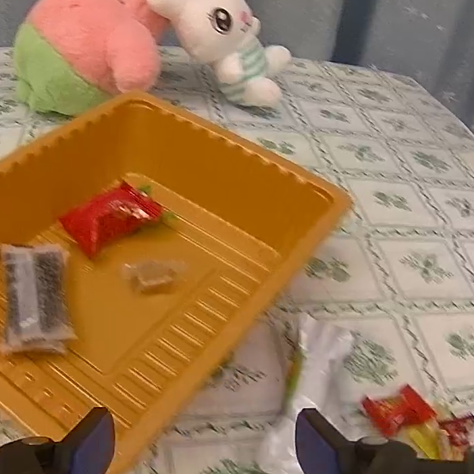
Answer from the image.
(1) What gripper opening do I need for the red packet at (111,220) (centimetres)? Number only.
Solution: 3.9
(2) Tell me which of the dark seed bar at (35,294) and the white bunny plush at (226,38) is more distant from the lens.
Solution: white bunny plush
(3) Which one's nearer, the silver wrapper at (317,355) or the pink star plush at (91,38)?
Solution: silver wrapper
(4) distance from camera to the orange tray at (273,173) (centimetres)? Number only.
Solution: 37.3
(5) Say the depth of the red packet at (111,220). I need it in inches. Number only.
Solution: 14.2
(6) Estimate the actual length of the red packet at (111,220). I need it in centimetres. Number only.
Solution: 6.8
